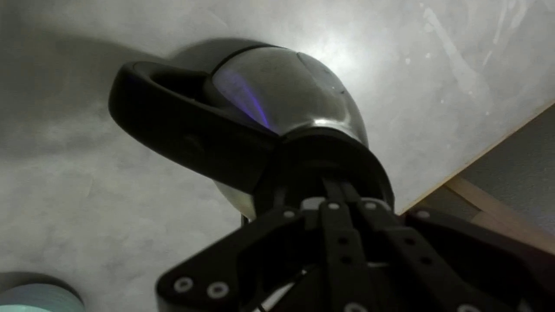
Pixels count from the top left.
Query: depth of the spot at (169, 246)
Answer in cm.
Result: 46.3 cm
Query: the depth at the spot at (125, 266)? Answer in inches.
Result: 18.3 in
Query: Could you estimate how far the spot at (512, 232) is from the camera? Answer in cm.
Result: 39.5 cm
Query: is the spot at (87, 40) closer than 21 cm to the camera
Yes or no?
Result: no
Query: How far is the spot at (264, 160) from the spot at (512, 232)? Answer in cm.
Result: 38.0 cm
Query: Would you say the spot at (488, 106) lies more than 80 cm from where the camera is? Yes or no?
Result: no
